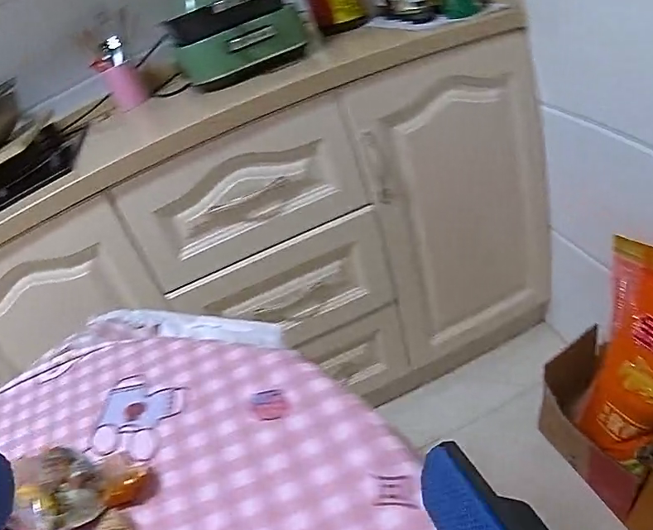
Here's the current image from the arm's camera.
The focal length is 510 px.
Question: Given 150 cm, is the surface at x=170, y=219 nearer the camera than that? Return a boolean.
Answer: True

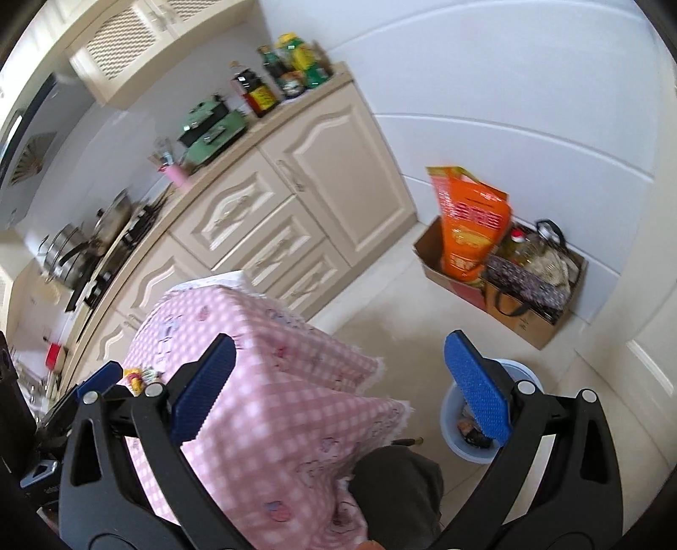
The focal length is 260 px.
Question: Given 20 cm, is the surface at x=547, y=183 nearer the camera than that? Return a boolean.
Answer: False

